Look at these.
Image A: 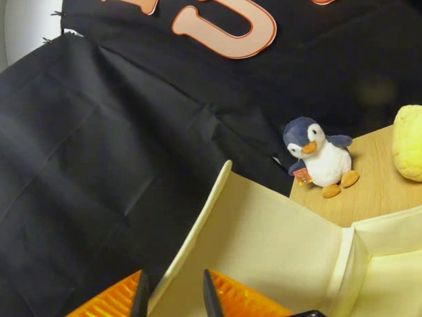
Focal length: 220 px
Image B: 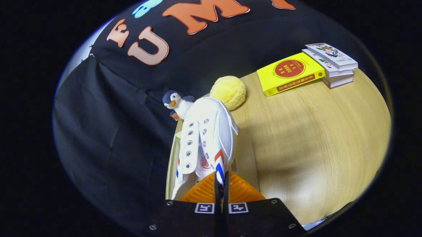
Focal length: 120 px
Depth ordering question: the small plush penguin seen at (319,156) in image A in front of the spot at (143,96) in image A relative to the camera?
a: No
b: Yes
b
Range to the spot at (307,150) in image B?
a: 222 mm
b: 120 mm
a
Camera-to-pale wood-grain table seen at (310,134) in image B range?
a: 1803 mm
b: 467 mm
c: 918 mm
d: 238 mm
d
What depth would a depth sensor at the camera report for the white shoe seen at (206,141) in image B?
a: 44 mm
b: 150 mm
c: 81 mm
b
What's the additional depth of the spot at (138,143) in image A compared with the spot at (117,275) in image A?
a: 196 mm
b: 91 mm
a
